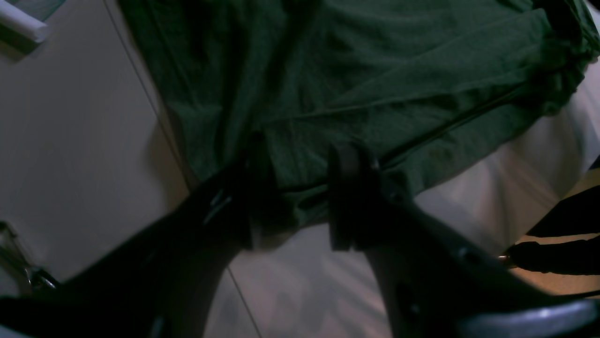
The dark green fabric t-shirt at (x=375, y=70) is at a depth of 229mm.
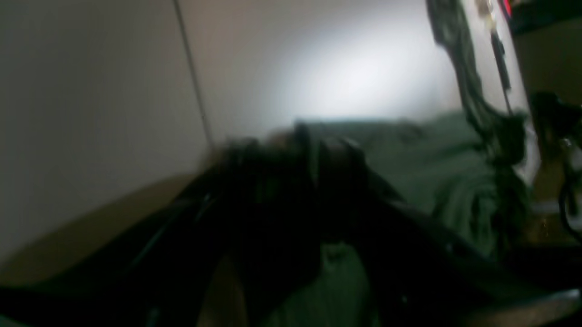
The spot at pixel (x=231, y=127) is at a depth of 130mm.
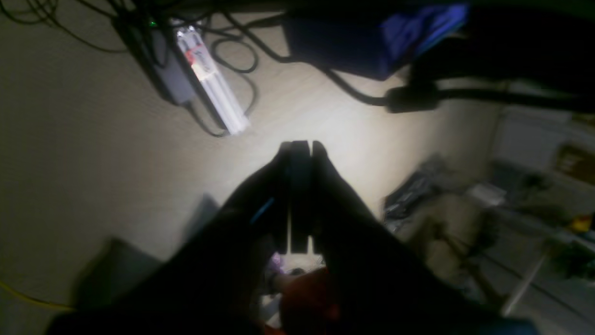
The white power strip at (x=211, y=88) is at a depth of 705mm.
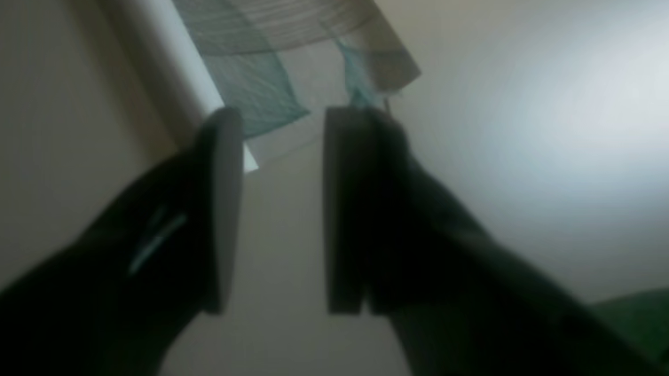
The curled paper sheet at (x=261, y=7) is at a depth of 207mm.
